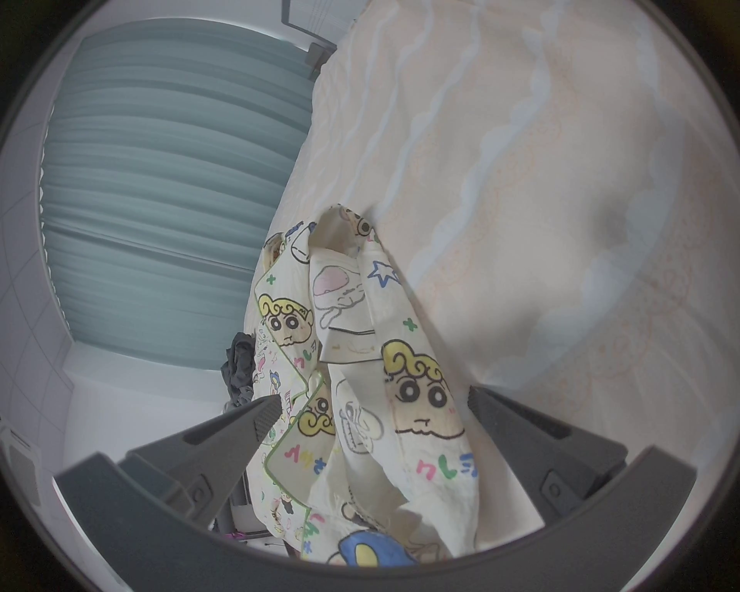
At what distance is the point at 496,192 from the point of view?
81 mm

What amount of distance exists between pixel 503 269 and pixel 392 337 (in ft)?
0.207

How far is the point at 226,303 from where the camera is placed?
170.4 cm

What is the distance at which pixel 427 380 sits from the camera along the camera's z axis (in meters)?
0.088

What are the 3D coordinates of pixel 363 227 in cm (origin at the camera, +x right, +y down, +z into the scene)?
(-0.6, -6.1, 17.1)

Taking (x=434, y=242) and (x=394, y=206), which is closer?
(x=434, y=242)

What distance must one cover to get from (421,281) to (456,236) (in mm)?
33

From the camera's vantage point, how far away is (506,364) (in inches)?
2.91

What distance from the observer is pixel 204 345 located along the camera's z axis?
187.3 centimetres

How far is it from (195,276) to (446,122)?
203.5cm

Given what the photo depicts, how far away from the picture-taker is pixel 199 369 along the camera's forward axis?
201.2cm

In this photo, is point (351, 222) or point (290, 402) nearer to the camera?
point (351, 222)

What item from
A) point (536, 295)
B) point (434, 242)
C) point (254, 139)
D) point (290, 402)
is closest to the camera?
point (536, 295)

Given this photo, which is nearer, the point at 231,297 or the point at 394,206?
the point at 394,206

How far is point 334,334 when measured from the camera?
108 mm

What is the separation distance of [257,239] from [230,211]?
12.23 inches

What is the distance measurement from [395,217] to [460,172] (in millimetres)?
59

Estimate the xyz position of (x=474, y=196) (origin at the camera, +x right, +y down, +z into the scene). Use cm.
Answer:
(5.4, -5.2, 9.0)

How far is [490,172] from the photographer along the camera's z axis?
8.2 cm

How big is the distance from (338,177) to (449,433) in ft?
0.961

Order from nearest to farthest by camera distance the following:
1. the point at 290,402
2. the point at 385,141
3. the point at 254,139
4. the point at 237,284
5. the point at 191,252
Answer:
1. the point at 385,141
2. the point at 290,402
3. the point at 254,139
4. the point at 191,252
5. the point at 237,284

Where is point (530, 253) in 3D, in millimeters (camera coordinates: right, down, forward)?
(67, -18, 69)

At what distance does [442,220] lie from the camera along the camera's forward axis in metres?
0.108
